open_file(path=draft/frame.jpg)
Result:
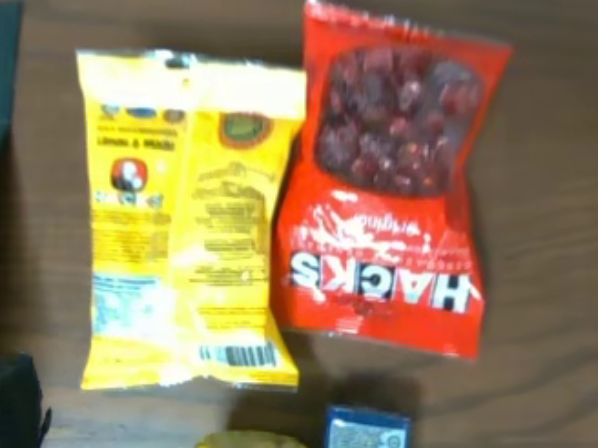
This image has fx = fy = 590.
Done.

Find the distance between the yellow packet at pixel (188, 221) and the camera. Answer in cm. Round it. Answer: 29
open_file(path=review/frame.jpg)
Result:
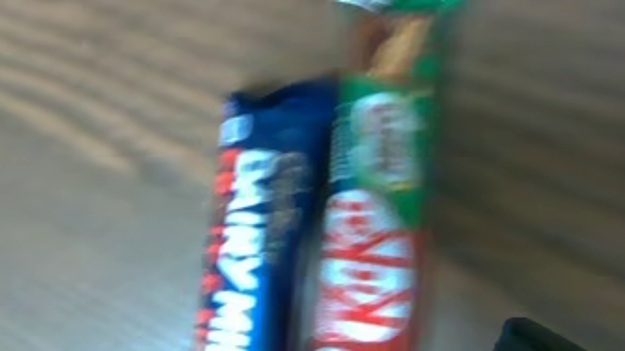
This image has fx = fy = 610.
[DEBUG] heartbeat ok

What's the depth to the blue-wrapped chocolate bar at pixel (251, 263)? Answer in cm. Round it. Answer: 18
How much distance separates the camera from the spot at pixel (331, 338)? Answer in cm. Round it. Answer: 17
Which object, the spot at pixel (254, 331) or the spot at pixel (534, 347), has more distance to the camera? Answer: spot at pixel (254, 331)
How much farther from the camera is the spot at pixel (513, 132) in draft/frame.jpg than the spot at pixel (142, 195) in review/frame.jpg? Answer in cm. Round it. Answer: 11
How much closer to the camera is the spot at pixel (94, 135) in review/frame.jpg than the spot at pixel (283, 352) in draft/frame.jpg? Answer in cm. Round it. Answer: 8
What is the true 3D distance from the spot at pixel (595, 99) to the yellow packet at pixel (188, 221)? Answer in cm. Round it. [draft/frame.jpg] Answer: 22
